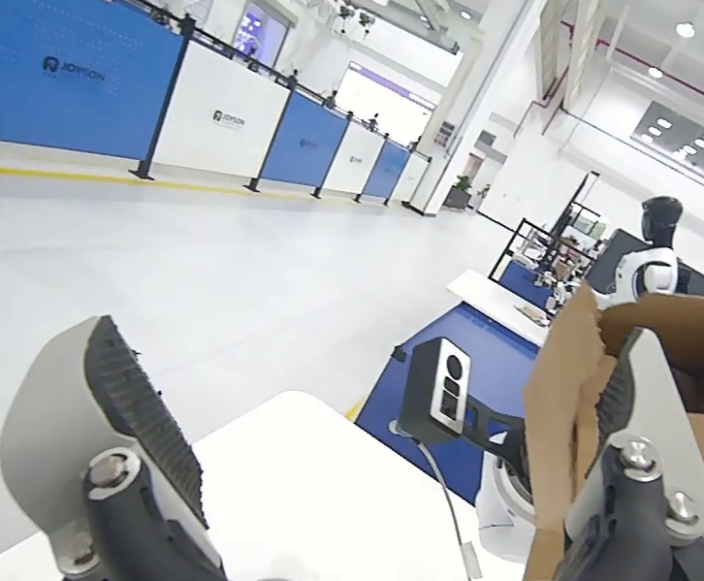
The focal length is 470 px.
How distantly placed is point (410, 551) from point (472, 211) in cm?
725.8

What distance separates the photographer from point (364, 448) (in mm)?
733

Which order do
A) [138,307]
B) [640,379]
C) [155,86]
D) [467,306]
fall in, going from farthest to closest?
[155,86] > [138,307] > [467,306] > [640,379]

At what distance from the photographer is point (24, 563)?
39.5cm

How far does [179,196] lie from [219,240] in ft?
2.419

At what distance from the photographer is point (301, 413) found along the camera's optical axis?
748mm

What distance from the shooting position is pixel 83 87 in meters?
3.144

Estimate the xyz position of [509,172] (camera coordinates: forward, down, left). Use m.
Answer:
(7.053, -1.834, -2.432)

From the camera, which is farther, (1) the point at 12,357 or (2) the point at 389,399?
(1) the point at 12,357

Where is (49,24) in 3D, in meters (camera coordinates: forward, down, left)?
(2.771, -1.486, 1.689)

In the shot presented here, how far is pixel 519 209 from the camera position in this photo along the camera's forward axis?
7.027 metres

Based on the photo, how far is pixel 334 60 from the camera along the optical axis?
678.9 cm

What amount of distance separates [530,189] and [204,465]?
23.782 feet

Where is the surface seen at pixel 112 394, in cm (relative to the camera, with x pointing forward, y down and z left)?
(8.9, 1.9, 4.4)

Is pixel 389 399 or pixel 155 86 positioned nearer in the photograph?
pixel 389 399

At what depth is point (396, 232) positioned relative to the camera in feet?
20.053

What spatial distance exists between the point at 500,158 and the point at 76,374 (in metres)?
7.698

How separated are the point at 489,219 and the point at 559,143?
1516 mm

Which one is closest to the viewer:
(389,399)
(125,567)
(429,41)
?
(125,567)

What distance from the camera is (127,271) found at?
2381 mm

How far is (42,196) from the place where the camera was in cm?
269.6

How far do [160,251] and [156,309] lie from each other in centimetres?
66.3
